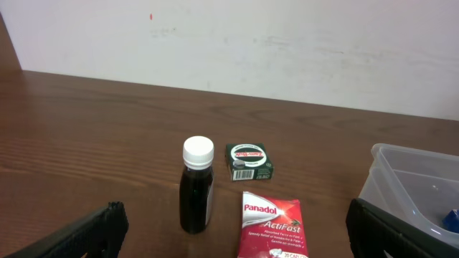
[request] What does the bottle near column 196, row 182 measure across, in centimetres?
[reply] around 3.3 centimetres
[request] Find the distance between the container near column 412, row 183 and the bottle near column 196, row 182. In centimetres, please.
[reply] around 29.3 centimetres
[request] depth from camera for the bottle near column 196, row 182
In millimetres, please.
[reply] around 229 millimetres
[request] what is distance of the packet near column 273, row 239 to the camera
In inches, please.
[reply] around 9.2 inches
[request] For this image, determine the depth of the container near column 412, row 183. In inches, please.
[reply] around 12.3 inches
